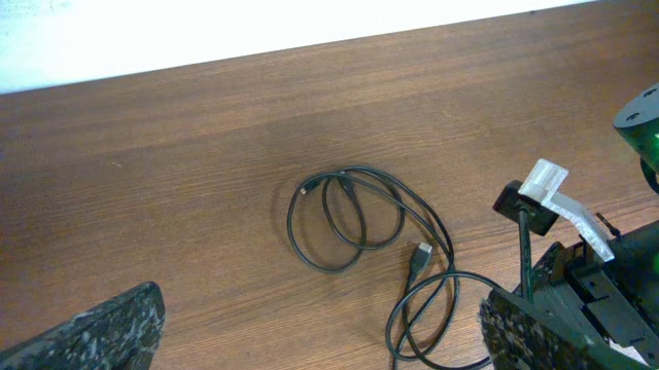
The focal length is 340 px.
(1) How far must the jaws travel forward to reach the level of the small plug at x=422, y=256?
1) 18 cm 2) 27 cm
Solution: 2
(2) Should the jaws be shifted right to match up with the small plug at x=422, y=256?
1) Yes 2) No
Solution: 1
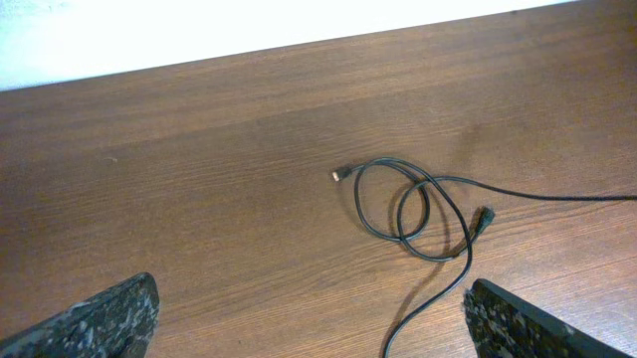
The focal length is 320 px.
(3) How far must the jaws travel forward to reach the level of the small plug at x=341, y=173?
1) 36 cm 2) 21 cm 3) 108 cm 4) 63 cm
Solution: 1
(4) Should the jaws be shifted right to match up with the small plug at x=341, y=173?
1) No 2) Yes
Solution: 2
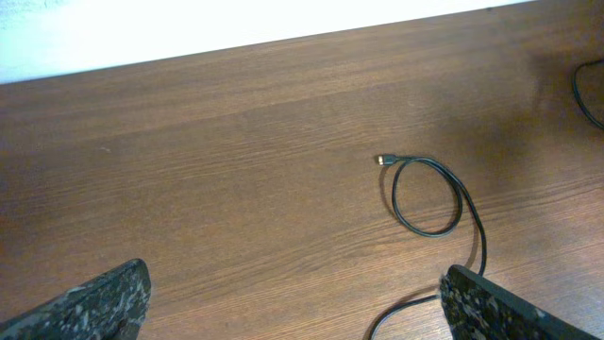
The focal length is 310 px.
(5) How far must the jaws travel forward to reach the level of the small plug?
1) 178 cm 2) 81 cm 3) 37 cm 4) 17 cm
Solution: 3
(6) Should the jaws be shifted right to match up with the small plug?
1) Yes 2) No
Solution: 1
